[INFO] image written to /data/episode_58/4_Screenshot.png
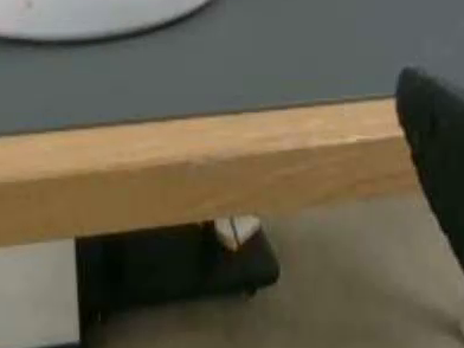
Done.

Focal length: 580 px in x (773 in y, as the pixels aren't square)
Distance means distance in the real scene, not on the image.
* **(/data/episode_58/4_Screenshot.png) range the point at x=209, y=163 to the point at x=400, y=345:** 113 centimeters
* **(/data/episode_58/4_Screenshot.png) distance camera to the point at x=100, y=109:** 25 centimeters
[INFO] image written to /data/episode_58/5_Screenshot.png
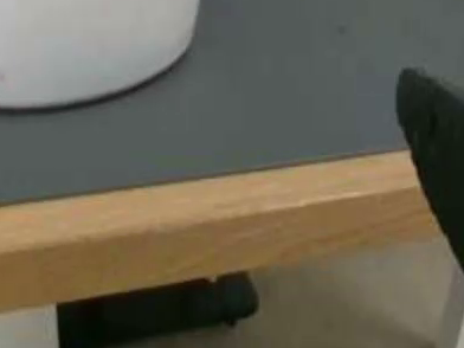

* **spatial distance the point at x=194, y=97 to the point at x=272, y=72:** 6 centimeters
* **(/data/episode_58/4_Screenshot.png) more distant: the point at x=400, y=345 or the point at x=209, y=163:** the point at x=400, y=345
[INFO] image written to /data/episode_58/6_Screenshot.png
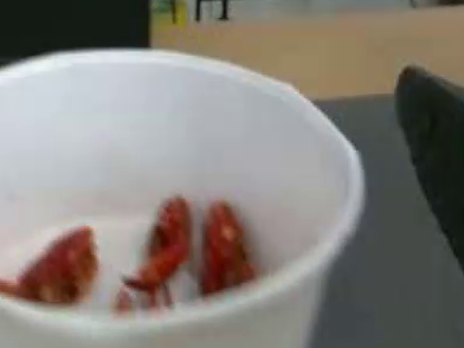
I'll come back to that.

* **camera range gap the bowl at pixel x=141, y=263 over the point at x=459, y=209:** 24 centimeters
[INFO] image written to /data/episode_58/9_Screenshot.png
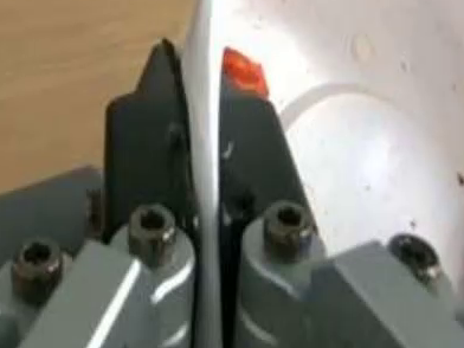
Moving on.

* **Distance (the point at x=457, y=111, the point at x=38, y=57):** 52 centimeters
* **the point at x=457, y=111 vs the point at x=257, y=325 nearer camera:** the point at x=257, y=325
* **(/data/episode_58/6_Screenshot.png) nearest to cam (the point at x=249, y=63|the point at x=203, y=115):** the point at x=203, y=115
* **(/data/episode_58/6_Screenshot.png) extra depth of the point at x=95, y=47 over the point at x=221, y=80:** 28 centimeters
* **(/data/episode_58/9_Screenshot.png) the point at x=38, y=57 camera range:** 65 centimeters
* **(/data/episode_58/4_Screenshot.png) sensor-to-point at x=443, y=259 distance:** 150 centimeters
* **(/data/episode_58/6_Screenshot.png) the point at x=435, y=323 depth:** 39 centimeters
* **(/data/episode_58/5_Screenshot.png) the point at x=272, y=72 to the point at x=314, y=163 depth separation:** 6 centimeters
